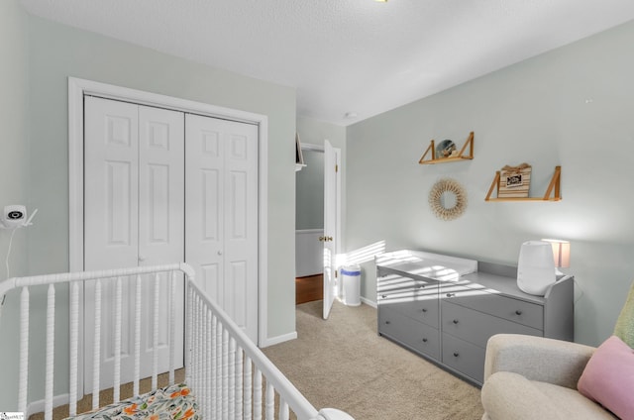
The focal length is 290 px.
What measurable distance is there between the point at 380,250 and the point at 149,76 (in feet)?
9.33

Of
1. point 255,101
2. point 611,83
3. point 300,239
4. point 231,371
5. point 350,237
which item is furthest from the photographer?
point 300,239

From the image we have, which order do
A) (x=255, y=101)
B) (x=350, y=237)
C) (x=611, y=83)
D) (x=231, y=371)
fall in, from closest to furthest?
1. (x=231, y=371)
2. (x=611, y=83)
3. (x=255, y=101)
4. (x=350, y=237)

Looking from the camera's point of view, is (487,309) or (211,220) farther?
(211,220)

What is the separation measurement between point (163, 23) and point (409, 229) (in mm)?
2750

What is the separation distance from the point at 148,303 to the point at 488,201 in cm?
279

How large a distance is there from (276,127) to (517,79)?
1.99m

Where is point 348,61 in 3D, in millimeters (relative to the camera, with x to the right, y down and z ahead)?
(243, -1154, 2281)

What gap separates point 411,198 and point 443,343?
1461mm

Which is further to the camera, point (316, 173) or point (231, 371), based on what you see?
point (316, 173)

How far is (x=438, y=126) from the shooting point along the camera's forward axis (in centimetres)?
288

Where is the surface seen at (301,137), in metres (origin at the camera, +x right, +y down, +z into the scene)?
(-0.19, -0.91, 3.65)

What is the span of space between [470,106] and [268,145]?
5.99 ft

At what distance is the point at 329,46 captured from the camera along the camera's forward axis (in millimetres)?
2062

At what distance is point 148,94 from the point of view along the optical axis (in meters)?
2.08

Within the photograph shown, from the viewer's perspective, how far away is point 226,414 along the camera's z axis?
3.68ft

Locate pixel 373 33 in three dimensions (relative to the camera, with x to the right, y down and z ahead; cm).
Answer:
(37, -114, 189)

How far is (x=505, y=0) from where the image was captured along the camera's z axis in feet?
5.17

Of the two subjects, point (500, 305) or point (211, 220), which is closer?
point (500, 305)

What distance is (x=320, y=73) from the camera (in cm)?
249

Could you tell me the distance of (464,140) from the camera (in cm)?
267

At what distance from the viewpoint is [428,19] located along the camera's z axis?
1.75 meters

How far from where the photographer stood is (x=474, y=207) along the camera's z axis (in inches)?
102
